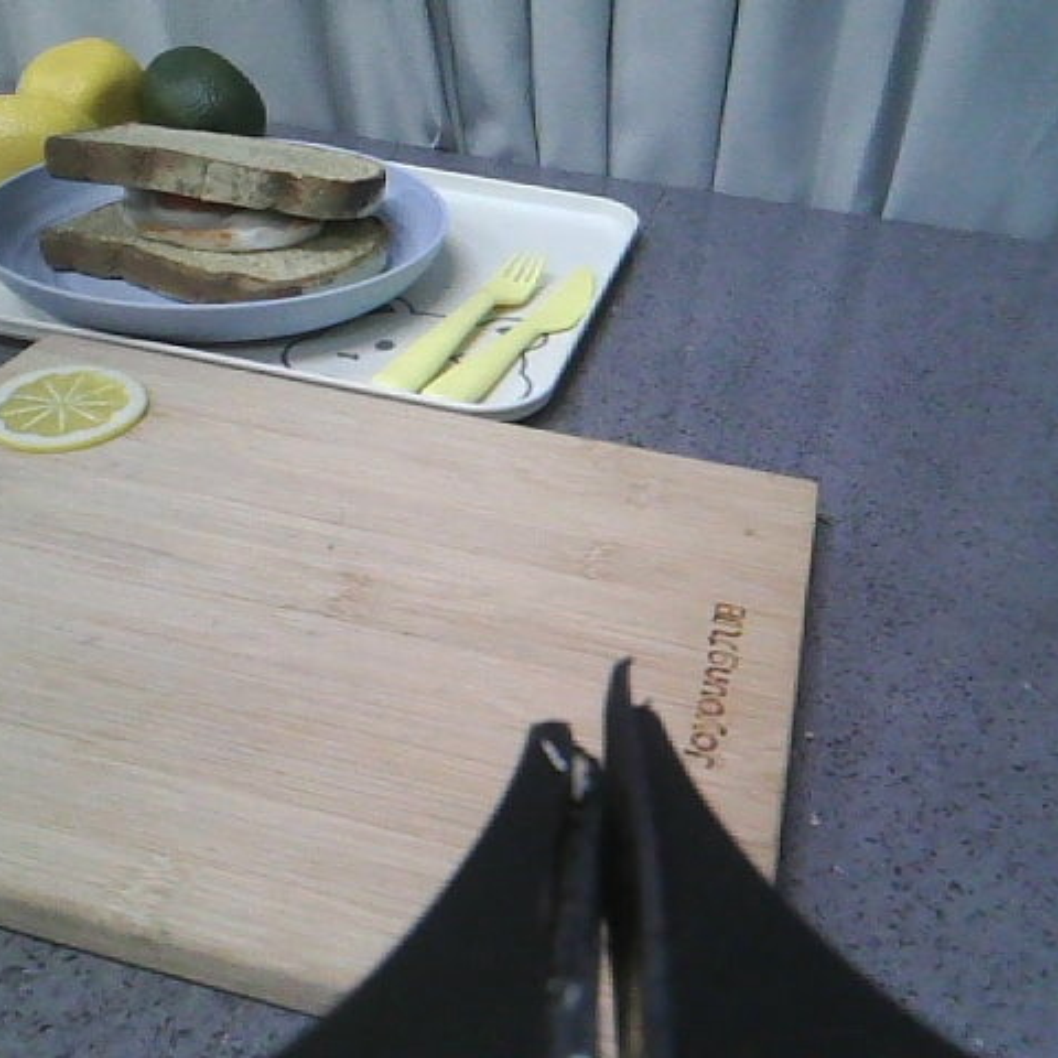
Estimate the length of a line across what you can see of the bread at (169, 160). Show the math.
Actual size ≈ 15.8 cm
Endpoints: (46, 143), (384, 191)
Size in the image = √((384 - 46)² + (191 - 143)²) = 341 px
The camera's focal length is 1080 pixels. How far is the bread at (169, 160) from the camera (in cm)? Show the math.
Distance from the camera = focal length × actual size / size in the image = 1080 × 15.8 / 341 = 50.0 cm
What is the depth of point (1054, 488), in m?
0.460
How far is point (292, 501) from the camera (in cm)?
38.2
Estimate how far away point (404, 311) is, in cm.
54.2
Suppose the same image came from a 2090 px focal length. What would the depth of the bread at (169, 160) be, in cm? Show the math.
Distance from the camera = focal length × actual size / size in the image = 2090 × 15.8 / 341 = 96.8 cm
